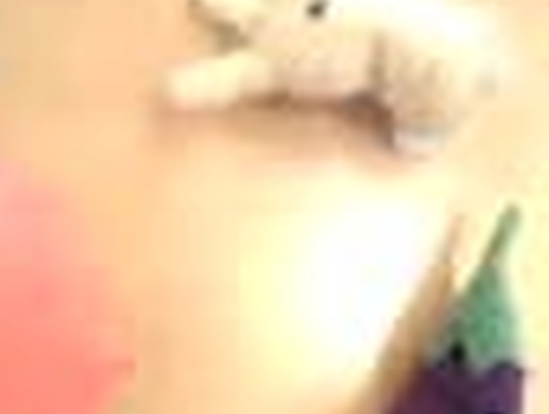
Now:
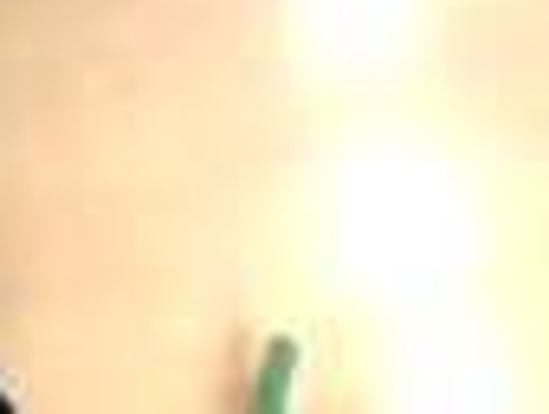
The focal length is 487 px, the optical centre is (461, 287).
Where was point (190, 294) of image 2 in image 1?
[412, 174]
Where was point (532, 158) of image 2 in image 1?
out of view
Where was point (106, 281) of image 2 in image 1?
[362, 146]
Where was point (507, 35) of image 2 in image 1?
out of view
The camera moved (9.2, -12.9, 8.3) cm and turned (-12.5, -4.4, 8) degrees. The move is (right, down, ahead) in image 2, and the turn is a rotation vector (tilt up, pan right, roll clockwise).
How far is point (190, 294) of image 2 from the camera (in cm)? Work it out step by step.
Match in image 1: (412, 174)
Lens distortion: too large to triangulate
Depth ~ 18.8 cm
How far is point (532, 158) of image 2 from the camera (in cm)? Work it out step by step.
Match in image 1: out of view, so can't triangulate
Depth ~ 26.9 cm
